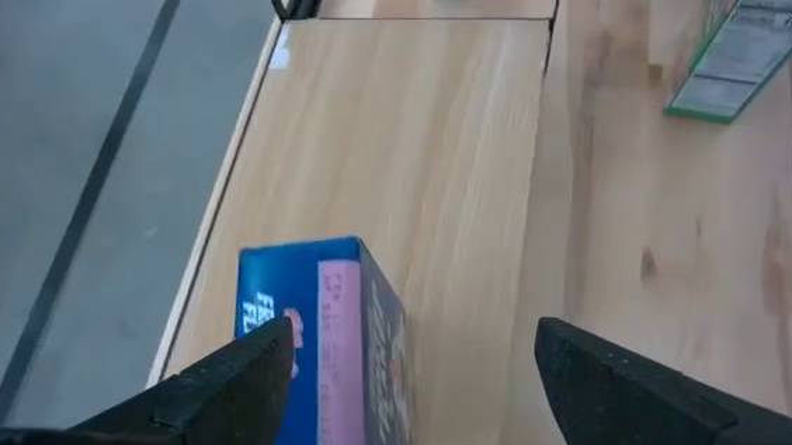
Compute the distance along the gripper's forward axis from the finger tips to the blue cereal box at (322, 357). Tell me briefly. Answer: The approach-axis offset between the TCP and the blue cereal box at (322, 357) is 14 millimeters.
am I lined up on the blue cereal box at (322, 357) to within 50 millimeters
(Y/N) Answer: Y
